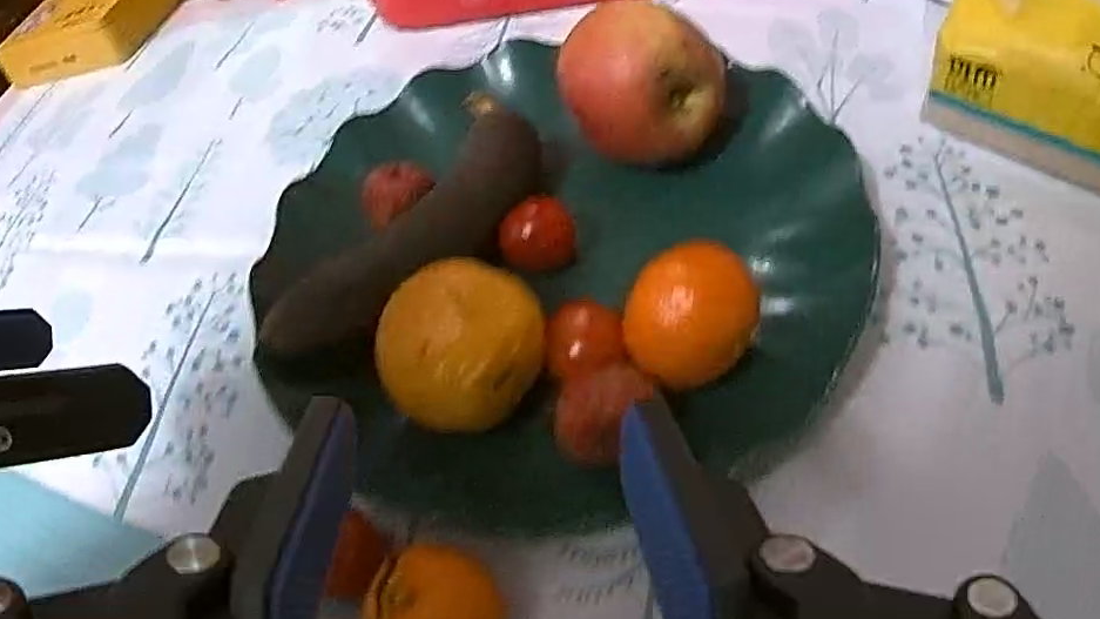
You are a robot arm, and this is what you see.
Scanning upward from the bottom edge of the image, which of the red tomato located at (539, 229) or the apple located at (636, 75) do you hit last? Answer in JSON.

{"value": "the apple"}

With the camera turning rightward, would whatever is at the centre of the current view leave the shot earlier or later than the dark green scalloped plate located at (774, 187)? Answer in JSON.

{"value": "earlier"}

